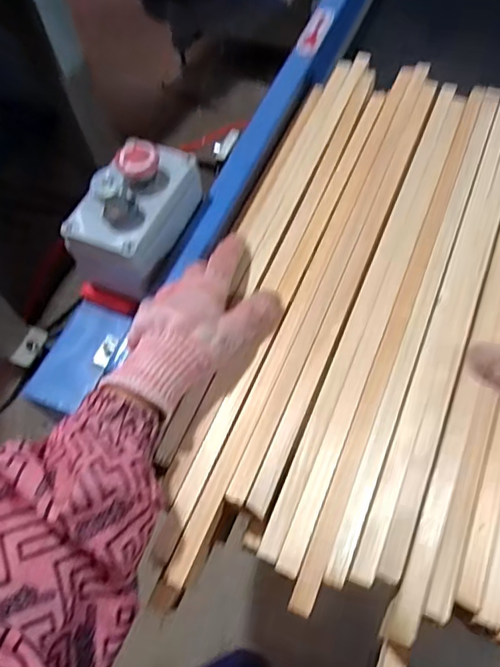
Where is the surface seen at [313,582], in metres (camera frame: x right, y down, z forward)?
(0.041, 0.161, 0.341)

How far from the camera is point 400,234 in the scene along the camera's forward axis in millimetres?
472

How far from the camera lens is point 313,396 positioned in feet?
1.325

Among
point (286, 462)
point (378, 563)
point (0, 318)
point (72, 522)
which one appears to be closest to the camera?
point (72, 522)

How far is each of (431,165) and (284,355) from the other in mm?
246

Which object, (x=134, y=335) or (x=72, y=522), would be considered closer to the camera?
(x=72, y=522)

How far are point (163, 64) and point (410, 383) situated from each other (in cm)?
198.9

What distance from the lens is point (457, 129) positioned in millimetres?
528

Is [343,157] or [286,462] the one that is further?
[343,157]

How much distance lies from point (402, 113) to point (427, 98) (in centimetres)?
3.6

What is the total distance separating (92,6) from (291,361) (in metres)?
1.859

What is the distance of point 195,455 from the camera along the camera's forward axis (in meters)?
0.389

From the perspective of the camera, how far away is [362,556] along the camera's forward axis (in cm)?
34.8

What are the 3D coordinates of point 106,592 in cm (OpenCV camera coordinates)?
(-8.9, 16.1, 32.7)

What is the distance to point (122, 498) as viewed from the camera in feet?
1.036

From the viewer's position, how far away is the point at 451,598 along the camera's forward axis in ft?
1.086

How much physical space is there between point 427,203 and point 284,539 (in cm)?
32.3

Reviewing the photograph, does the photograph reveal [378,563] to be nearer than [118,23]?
Yes

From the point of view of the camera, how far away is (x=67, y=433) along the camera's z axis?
0.341m

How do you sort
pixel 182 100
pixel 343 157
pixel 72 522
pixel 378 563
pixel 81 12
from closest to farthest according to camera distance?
1. pixel 72 522
2. pixel 378 563
3. pixel 343 157
4. pixel 81 12
5. pixel 182 100

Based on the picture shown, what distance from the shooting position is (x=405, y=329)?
0.427 meters

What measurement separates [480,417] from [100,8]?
196.3 cm

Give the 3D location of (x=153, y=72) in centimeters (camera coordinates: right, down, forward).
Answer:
(-36.5, -99.0, 199.6)
